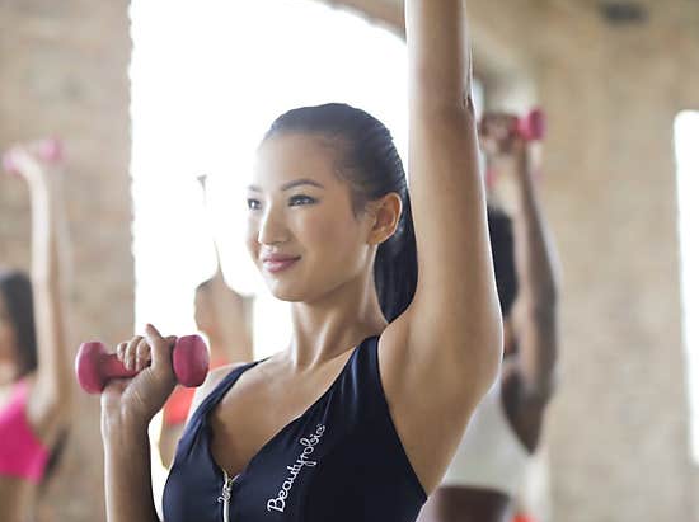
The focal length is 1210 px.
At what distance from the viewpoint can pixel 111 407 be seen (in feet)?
3.93

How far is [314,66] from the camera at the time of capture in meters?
5.22

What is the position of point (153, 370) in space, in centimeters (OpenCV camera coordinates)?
(-19, 11, 116)

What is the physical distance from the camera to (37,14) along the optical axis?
423cm

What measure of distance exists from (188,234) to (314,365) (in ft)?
11.5

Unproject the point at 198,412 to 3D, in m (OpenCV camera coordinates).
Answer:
(-0.16, 0.16, 1.31)

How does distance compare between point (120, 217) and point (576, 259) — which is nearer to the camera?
point (120, 217)

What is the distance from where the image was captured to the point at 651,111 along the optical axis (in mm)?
7252

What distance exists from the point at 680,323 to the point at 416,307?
641cm

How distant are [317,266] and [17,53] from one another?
3197 mm

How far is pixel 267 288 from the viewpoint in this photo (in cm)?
128

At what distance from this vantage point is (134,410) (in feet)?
3.86

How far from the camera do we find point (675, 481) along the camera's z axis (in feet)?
23.5

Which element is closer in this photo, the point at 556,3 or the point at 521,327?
the point at 521,327

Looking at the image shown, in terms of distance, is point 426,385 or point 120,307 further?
point 120,307

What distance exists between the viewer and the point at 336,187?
1.26 meters

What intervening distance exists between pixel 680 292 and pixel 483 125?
18.3 ft

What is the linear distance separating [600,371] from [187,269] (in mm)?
2789

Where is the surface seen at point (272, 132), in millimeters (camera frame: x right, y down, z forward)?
(-82, -136, 1292)

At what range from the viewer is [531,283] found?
2.54 meters

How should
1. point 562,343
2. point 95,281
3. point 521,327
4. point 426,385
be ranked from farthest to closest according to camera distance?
point 562,343 > point 95,281 > point 521,327 > point 426,385

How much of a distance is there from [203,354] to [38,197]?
204cm

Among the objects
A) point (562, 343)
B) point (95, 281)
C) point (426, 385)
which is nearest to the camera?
point (426, 385)
